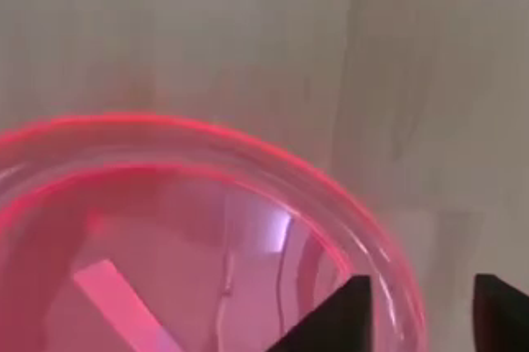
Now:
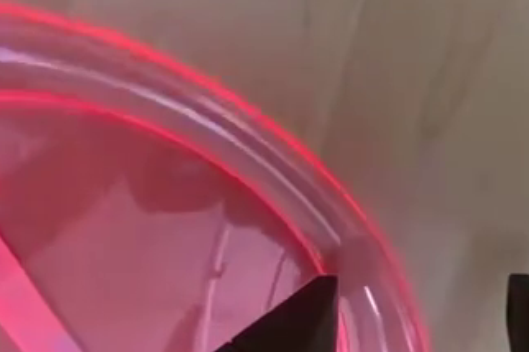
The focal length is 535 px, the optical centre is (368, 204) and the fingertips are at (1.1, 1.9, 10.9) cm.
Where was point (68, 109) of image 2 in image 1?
[156, 169]
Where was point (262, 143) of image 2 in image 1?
[294, 176]
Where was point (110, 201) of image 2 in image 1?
[192, 231]
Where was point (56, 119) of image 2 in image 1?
[149, 177]
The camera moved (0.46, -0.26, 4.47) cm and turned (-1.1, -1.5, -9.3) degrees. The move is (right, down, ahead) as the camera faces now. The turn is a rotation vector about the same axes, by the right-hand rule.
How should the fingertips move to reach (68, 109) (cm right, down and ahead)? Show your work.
Same point in image 1: (156, 169)
Lens distortion: small
Without the rotation = (156, 169) rotated by (1.1, 1.5, 9.3) degrees = (181, 127)
Shift in x = 181 − 68 = 113 px
Pixels from centre = 181 − 368 = -187 px
Depth = (focal length × move right − pixels from centre × move ahead) / shift = (535 × 0.46 − (-187) × 4.47) / 113 = (246.1 − (-835.89)) / 113 = 1081.99 / 113 = 9.6 cm
Right of the camera = (x − centre x) × depth / focal length = (68 − 368) × 9.6 / 535 = -5.4 cm
Down from the camera = (y − centre y) × depth / focal length = (109 − 204) × 9.6 / 535 = -1.7 cm
Offset = (right, down, depth) − fingertips = (-5.4, -1.7, 9.6) − (1.1, 1.9, 10.9) = (-6.5, -3.6, -1.3) cm
Would closing now pinch that exact spot? no
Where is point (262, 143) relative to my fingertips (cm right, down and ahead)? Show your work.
Same point in image 1: (294, 176)
Lens distortion: small
Without the rotation = (294, 176) rotated by (1.1, 1.5, 9.3) degrees = (314, 155)
Shift in x = 314 − 262 = 52 px
Pixels from centre = 314 − 368 = -54 px
Depth = (focal length × move right − pixels from centre × move ahead) / shift = (535 × 0.46 − (-54) × 4.47) / 52 = (246.1 − (-241.38)) / 52 = 487.48 / 52 = 9.4 cm
Right of the camera = (x − centre x) × depth / focal length = (262 − 368) × 9.4 / 535 = -1.9 cm
Down from the camera = (y − centre y) × depth / focal length = (143 − 204) × 9.4 / 535 = -1.1 cm
Offset = (right, down, depth) − fingertips = (-1.9, -1.1, 9.4) − (1.1, 1.9, 10.9) = (-3.0, -3.0, -1.5) cm
Would closing now pinch that exact spot? no
